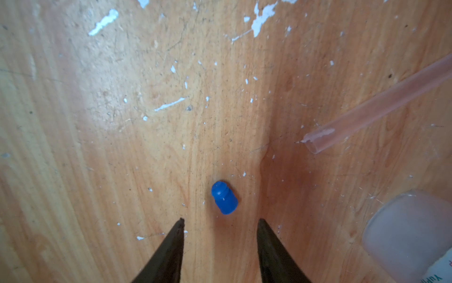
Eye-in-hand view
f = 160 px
How far ahead along the tool axis is the open tube @ column 367, row 107 from the TCP in inches? 2.5
For the open tube @ column 367, row 107, give the up-or-down offset from the gripper's boresight in the wrist image. Use inches. Positive means up. +2.0
Tell me which way, left or right, the TCP should go for the open tube @ column 367, row 107. right
